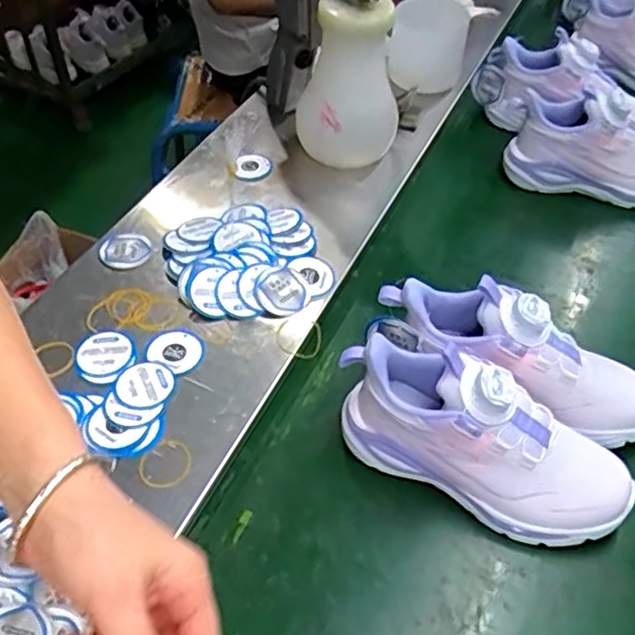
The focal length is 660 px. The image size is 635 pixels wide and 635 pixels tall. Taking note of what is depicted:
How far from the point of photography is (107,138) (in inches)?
77.03

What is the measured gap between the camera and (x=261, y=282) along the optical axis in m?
0.594

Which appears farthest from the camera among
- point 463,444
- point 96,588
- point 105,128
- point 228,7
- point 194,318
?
point 105,128

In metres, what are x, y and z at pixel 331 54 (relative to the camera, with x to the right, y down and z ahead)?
(0.014, -0.259, 0.645)

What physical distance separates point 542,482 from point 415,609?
0.396ft

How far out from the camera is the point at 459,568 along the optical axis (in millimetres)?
463

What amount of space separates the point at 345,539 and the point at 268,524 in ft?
0.187

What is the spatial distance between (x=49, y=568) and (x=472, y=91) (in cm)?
72.2

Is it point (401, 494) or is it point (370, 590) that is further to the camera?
point (401, 494)

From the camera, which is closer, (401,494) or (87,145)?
(401,494)

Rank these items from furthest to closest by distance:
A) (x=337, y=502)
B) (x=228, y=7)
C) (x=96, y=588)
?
(x=228, y=7), (x=337, y=502), (x=96, y=588)

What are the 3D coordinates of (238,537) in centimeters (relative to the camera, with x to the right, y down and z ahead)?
(-5.7, 16.0, 47.9)

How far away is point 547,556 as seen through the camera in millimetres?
472

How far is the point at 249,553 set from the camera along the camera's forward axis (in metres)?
0.470

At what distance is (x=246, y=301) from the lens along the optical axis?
586 millimetres

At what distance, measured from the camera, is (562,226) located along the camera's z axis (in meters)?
0.710

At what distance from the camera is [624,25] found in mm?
826

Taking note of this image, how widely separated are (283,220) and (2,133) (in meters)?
1.808

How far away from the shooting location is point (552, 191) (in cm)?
73.2

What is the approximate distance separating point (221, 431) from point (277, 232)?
224mm

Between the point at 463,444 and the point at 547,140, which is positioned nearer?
the point at 463,444

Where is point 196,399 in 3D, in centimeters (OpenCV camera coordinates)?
(-9.7, 6.6, 52.6)

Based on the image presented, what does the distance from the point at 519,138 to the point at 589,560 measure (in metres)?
0.450
